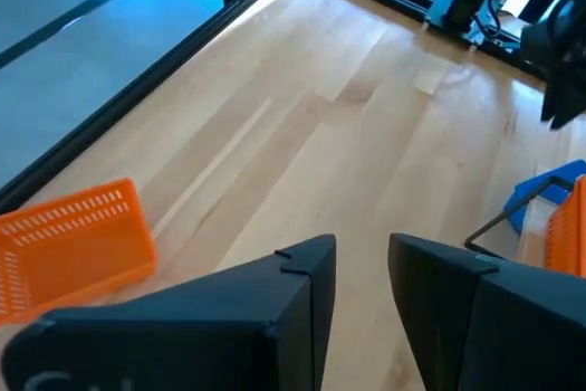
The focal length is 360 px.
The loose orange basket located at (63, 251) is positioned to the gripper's left.
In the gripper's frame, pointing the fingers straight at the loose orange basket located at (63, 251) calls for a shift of 307 millimeters to the left and 144 millimeters down.
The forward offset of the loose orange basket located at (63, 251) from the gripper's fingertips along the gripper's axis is 257 millimeters.
